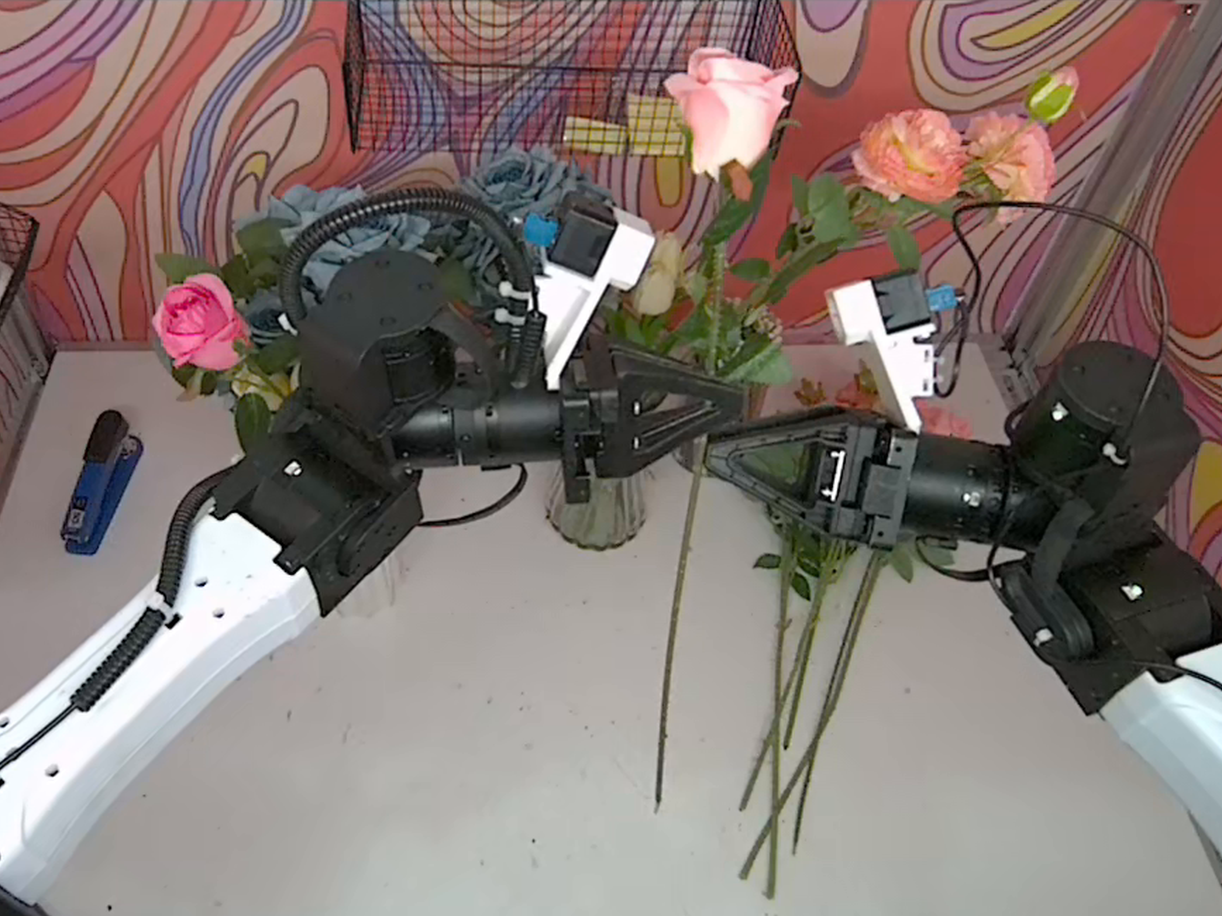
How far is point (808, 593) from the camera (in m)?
1.013
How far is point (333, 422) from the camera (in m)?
0.527
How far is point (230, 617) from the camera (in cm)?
47.0
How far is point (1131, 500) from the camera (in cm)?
49.9
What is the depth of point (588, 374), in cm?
52.1
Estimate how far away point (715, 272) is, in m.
0.525
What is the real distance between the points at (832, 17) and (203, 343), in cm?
71.4
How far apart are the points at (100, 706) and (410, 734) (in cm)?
51.2
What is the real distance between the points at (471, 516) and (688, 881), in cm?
43.7
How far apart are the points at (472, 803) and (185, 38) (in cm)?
75.2
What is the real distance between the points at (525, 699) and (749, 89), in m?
0.626
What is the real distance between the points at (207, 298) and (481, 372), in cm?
17.2
